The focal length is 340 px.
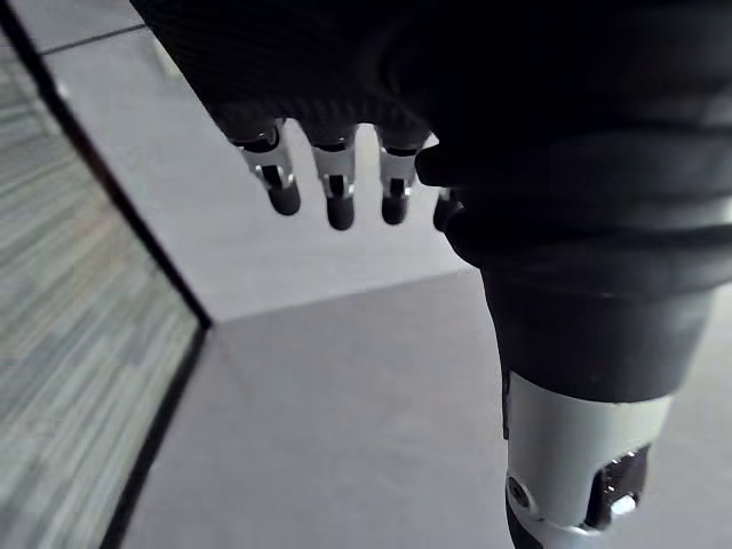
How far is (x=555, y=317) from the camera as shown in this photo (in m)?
0.063

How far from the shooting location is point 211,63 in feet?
0.353

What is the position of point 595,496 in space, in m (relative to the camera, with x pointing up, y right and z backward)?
(-0.068, 0.070, -0.111)

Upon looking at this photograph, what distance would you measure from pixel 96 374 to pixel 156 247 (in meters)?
0.471

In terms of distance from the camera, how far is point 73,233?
0.867 m

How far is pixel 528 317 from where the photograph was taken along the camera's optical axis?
66 mm

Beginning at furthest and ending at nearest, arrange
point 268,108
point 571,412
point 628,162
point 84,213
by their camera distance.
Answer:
point 84,213 > point 268,108 > point 571,412 > point 628,162

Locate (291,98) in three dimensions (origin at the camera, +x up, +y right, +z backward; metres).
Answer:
(0.063, -0.029, -0.117)

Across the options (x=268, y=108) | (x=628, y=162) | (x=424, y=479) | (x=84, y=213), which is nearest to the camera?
(x=628, y=162)

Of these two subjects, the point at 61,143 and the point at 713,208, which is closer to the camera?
the point at 713,208

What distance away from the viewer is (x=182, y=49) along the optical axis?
0.106 metres

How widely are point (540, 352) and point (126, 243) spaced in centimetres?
127.5

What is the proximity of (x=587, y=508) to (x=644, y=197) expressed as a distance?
11.0 centimetres

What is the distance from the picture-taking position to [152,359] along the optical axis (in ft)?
3.431

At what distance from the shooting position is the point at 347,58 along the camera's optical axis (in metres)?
0.069

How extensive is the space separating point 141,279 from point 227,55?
1.202 meters

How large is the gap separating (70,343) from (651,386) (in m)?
1.043

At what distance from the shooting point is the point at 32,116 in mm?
819

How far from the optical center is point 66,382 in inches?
29.60

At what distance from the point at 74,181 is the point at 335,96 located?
1.133 metres

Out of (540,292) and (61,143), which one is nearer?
(540,292)

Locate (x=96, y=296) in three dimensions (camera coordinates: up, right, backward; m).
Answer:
(-0.031, -0.719, -0.893)
